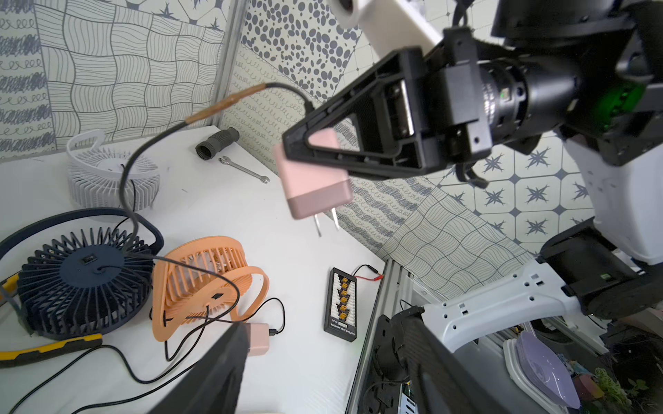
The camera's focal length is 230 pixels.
Operator: Move the jaws to point at the pink plug at (x=311, y=186): how far each way? (Unit: cm) Answer in a sentence.
Robot: Shift 0.9 centimetres left and 3.1 centimetres up.
Operator: From the tips of the fingers, how far forward along the approach axis is the navy fan at (x=82, y=283)? (Unit: cm) Tell me briefly.
Robot: Approx. 15.1 centimetres.
Operator: The gripper needs to line up with the navy fan at (x=82, y=283); what side-to-side move does that take? (Unit: cm) Tell me briefly.
Robot: Just about 30.1 centimetres left.
Operator: For alignment with the orange fan at (x=200, y=283), is a left correction of the hand required?
Robot: yes
